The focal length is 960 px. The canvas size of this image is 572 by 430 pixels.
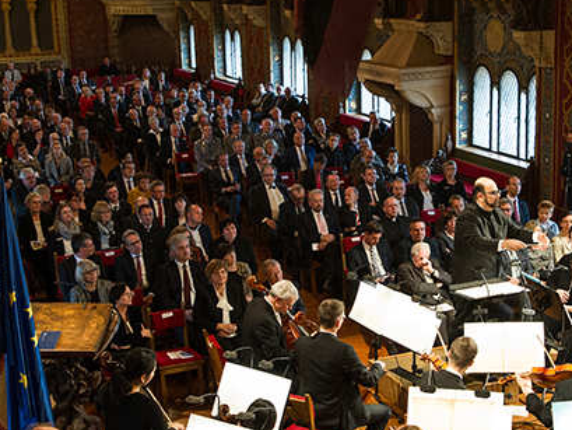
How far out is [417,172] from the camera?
34.6 ft

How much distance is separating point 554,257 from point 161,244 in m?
3.56

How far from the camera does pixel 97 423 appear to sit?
6.56m

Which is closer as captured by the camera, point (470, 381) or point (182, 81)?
point (470, 381)

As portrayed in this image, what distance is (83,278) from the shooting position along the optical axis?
296 inches

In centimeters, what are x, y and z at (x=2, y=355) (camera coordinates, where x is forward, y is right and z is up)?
(576, -165, -82)

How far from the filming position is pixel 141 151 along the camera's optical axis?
16.1m

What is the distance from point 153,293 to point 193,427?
3174mm

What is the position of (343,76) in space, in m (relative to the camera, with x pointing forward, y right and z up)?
(12.31, 0.74, 1.78)

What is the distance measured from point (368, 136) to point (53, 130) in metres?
4.94

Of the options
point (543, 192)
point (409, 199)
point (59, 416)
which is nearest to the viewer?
point (59, 416)

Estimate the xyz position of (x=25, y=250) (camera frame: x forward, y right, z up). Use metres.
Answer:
(9.53, -2.49, -0.34)

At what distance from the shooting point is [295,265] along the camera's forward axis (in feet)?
32.6

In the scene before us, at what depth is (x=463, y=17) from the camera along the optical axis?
13.3m

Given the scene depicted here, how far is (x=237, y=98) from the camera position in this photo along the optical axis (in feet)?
67.9

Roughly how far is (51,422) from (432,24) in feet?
30.3

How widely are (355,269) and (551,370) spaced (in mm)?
2960

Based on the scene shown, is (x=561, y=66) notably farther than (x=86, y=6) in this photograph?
No

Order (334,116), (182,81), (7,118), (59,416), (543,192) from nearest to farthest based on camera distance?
(59,416) → (543,192) → (7,118) → (334,116) → (182,81)

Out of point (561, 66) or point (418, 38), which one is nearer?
point (561, 66)

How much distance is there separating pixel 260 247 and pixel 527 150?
3.75 metres

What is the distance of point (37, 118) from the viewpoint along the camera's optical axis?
15.9 meters

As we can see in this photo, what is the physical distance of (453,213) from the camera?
905cm
